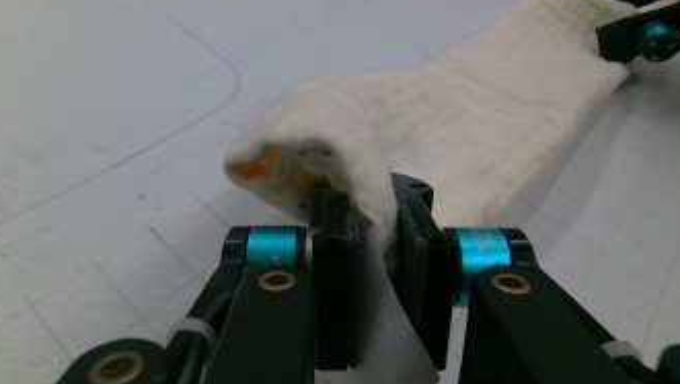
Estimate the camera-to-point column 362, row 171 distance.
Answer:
around 0.098 m
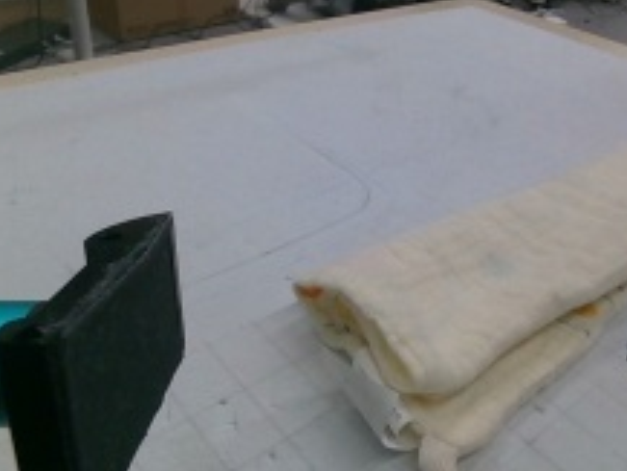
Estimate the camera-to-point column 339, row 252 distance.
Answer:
around 0.271 m
